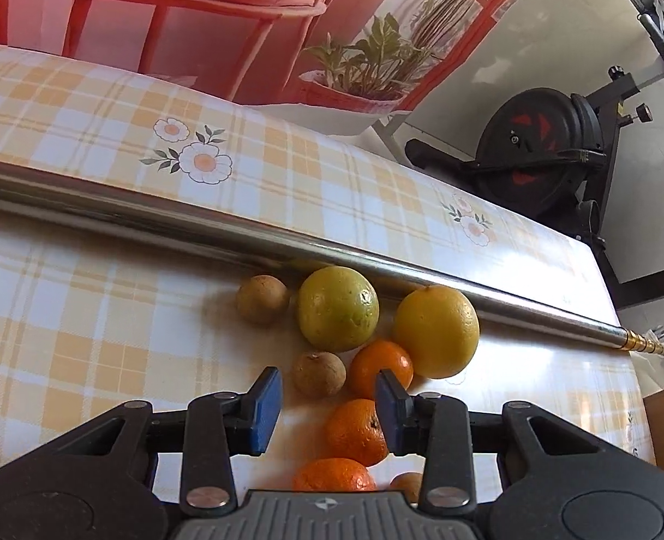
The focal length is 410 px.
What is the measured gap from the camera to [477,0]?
73.3 cm

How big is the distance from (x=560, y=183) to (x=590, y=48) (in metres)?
0.62

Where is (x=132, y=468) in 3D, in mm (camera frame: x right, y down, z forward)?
(-38, 38, 65)

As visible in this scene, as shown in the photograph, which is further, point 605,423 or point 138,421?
point 605,423

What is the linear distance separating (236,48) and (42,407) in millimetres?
636

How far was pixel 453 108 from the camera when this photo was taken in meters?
1.36

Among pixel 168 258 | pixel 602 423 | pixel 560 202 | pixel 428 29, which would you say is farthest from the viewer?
pixel 560 202

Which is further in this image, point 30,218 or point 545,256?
point 545,256

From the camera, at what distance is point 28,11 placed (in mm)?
329

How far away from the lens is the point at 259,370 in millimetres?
213

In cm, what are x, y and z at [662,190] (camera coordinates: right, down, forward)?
(105.4, -26.0, 96.5)

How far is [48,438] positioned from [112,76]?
0.27 m

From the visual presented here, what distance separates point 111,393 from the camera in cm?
16.8

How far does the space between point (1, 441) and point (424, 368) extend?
0.24 m

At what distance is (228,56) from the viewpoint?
2.024ft

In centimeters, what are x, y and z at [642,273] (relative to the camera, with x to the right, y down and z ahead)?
(95.8, 0.3, 98.9)

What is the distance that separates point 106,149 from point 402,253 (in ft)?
0.76

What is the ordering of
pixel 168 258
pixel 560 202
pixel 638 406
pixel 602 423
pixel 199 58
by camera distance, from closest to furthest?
pixel 168 258
pixel 602 423
pixel 638 406
pixel 199 58
pixel 560 202

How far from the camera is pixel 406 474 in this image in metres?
0.21

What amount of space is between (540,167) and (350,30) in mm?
721

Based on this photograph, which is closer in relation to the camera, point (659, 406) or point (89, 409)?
point (89, 409)

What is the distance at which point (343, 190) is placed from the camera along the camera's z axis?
324 mm

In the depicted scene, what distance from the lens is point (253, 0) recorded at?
1.722 feet
